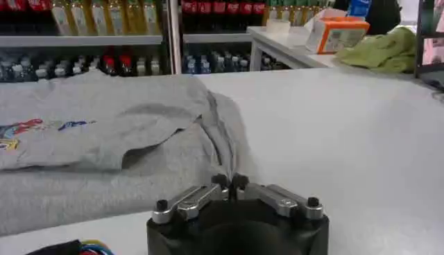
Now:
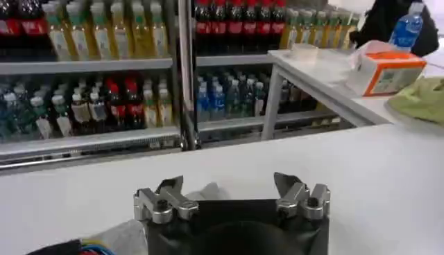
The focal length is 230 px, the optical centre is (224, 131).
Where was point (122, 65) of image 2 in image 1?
[117, 40]
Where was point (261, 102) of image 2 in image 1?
hidden
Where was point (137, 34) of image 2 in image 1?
[130, 12]
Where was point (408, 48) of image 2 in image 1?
[363, 17]
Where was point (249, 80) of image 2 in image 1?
[234, 57]
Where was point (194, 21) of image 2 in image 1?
[181, 1]
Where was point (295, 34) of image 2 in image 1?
[275, 14]
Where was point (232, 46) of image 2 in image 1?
[217, 25]
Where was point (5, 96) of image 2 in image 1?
[14, 67]
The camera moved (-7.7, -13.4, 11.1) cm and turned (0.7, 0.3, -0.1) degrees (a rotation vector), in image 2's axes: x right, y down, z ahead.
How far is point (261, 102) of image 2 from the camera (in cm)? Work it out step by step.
Same point in image 1: hidden, so can't triangulate
Estimated depth ~ 121.3 cm
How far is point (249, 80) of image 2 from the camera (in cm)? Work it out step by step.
Same point in image 1: (234, 57)
Lens distortion: small
With the camera's turn undone = (234, 57) rotated by (-0.7, -0.3, 0.1) degrees = (233, 60)
Parallax in y = 60 - 80 = -20 px
Pixels from centre = 60 - 131 = -71 px
Depth = (focal length * move down - pixels from centre * move ahead) / parallax = (230 * (-13.4) - (-71) * 11.1) / (-20) = (-3082 - (-788.1)) / (-20) = -2293.9 / (-20) = 114.7 cm
